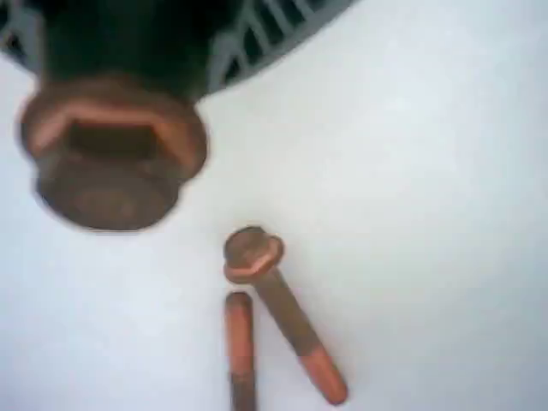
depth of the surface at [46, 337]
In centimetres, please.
Estimated at 21.7 cm.
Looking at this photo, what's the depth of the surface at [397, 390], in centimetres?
23.0 cm or so.
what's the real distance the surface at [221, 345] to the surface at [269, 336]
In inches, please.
1.2 in or so.
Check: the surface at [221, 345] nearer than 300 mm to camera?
Yes
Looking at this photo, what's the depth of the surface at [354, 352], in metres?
It's about 0.240 m away.
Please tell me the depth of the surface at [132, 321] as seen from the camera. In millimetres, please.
Looks like 230 mm.
